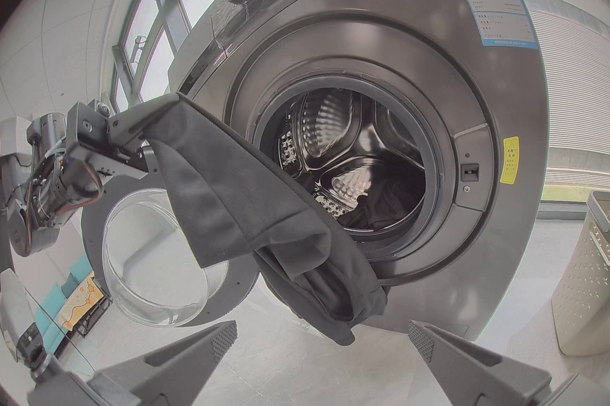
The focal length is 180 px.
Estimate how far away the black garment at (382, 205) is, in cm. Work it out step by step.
True size ≈ 15.0 cm
Endpoints: (356, 229), (406, 185)
Size in pixels = √((406 - 356)² + (229 - 185)²) = 67 px
Distance from the camera = focal length × true size / size in pixels = 180 × 15.0 / 67 = 40.3 cm
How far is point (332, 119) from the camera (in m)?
0.49
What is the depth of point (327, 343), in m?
0.53
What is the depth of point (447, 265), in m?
0.26
